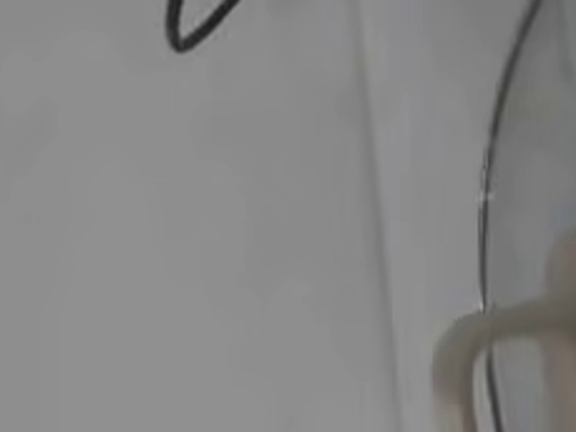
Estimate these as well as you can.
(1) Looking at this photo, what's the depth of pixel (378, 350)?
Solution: The camera is 0.540 metres from pixel (378, 350).
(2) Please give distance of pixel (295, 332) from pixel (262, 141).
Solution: My estimate is 0.123 metres.
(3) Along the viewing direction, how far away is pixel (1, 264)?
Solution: Approximately 0.499 metres.
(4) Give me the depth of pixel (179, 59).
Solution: 0.499 metres.
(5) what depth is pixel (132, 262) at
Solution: About 0.511 metres.
